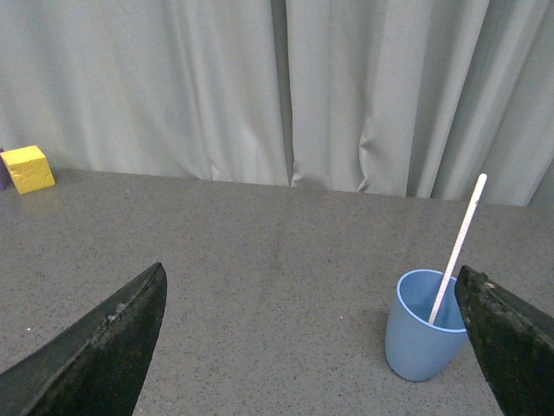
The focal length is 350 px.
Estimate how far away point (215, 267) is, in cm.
49.8
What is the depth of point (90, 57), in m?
0.583
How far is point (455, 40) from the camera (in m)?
0.556
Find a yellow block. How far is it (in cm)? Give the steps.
Location: (28, 169)
Endpoints: (20, 148), (36, 190)
Span in pixels = sqrt((36 - 20)^2 + (190 - 148)^2) = 45 px
Actual span ≈ 8.1 cm
Distance from the camera = focal length * actual span / span in pixels = 350 * 8.1 / 45 = 63.0 cm
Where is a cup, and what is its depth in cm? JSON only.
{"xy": [421, 329], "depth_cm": 30.9}
